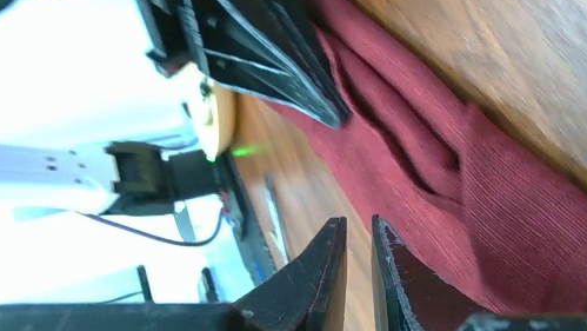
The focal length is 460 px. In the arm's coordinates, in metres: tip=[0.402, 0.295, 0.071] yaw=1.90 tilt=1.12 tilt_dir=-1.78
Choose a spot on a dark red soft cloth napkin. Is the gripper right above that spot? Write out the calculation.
Dark red soft cloth napkin: pixel (485, 213)
Spot straight below the gripper: (463, 194)
Gap right in the image ≈ 0.019 m
Gap up in the image ≈ 0.003 m
Image right, in the arm's axes = (cos(yaw), sin(yaw)) = (cos(1.90), sin(1.90)) = (-0.323, 0.946)
Image up, in the arm's axes = (-sin(yaw), cos(yaw)) = (-0.946, -0.323)
Move = gap right * image right + gap up * image up = 0.019 * (-0.323, 0.946) + 0.003 * (-0.946, -0.323) = (-0.009, 0.017) m
New position = tip + move = (0.402, 0.295) + (-0.009, 0.017) = (0.393, 0.312) m
Distance to move = sqrt((-0.009)^2 + 0.017^2) = 0.019 m
Lined up (within 0.02 m)? 0.019 < 0.02, so yes
